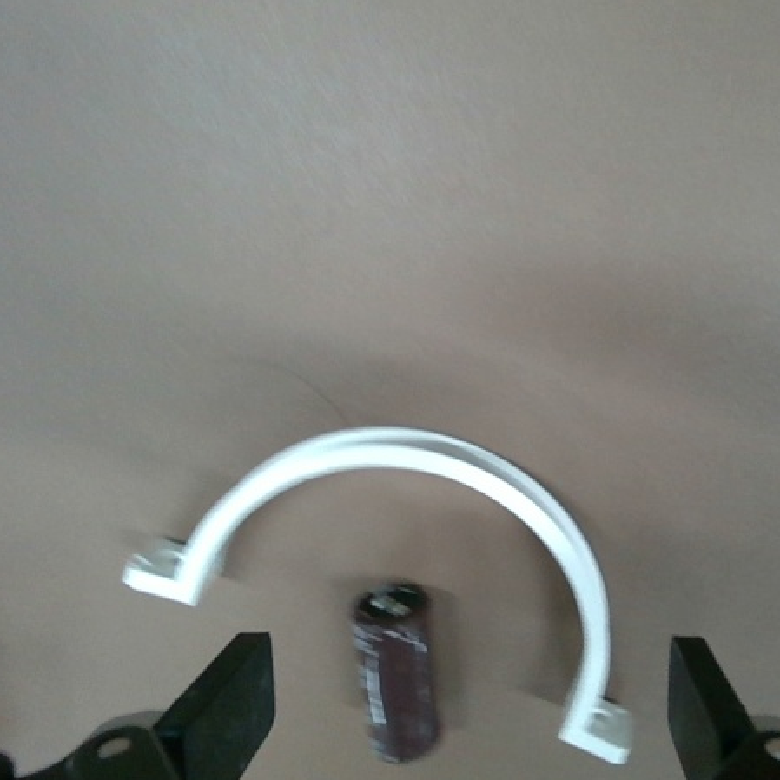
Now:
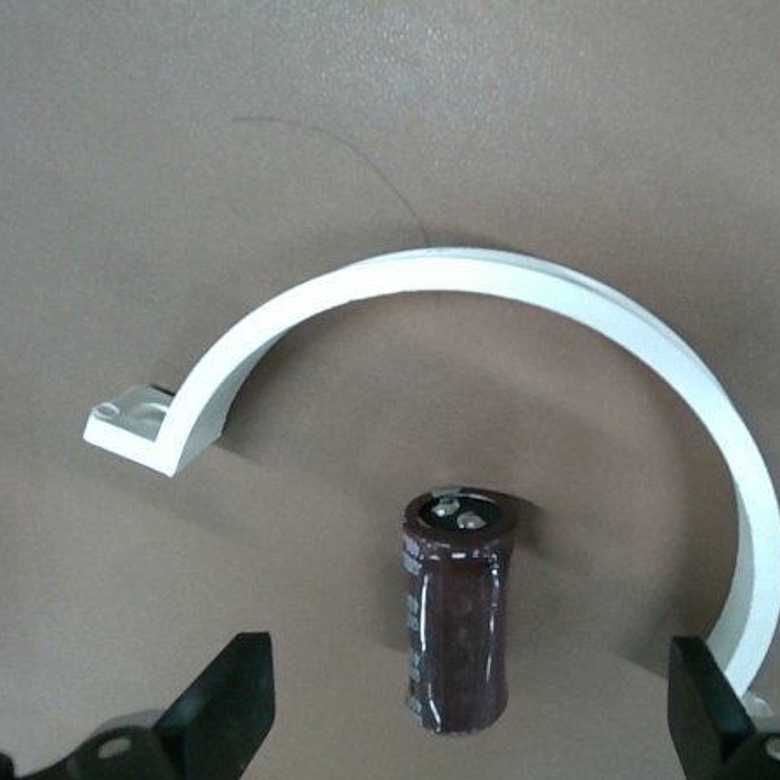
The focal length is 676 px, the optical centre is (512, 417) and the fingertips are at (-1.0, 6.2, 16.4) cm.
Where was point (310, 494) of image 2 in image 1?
[287, 602]
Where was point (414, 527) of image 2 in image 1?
[360, 618]
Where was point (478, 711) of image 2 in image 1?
[421, 743]
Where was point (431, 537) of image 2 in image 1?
[373, 623]
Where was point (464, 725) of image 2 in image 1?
[412, 754]
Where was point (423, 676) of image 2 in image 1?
[377, 721]
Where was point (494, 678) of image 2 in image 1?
[427, 716]
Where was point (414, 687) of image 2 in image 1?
[371, 730]
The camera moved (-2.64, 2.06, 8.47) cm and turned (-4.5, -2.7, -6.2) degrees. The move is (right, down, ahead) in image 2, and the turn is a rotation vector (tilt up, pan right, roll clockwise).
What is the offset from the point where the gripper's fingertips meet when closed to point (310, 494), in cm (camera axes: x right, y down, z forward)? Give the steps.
Match in image 1: (287, 602)
Lens distortion: small
With the camera's turn undone = (287, 602) rotated by (4.5, 2.7, 6.2) degrees = (310, 521)
Parallax in y = 521 - 494 = 27 px
Pixels from centre = 521 - 417 = 104 px
Depth = (focal length × move down - pixels from centre × move ahead) / parallax = (676 × 2.06 - 104 × 8.47) / 27 = (1392.56 - 880.88) / 27 = 511.68 / 27 = 19.0 cm
Right of the camera = (x - centre x) × depth / focal length = (310 - 512) × 19.0 / 676 = -5.7 cm
Down from the camera = (y - centre y) × depth / focal length = (494 - 417) × 19.0 / 676 = 2.2 cm
Offset = (right, down, depth) - fingertips = (-5.7, 2.2, 19.0) - (-1.0, 6.2, 16.4) = (-4.7, -4.0, 2.6) cm
Between the fingers? no
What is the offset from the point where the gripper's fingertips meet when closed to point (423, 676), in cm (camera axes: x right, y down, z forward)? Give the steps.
Match in image 1: (377, 721)
Lens distortion: small
With the camera's turn undone = (377, 721) rotated by (4.5, 2.7, 6.2) degrees = (385, 643)
Parallax in x = 385 - 423 = -38 px
Pixels from centre = 385 - 512 = -127 px
Depth = (focal length × move right - pixels from centre × move ahead) / parallax = (676 × (-2.64) - (-127) × 8.47) / (-38) = (-1784.64 - (-1075.69)) / (-38) = -708.95 / (-38) = 18.7 cm
Right of the camera = (x - centre x) × depth / focal length = (423 - 512) × 18.7 / 676 = -2.5 cm
Down from the camera = (y - centre y) × depth / focal length = (676 - 417) × 18.7 / 676 = 7.2 cm
Offset = (right, down, depth) - fingertips = (-2.5, 7.2, 18.7) - (-1.0, 6.2, 16.4) = (-1.5, 1.0, 2.3) cm
Between the fingers? no
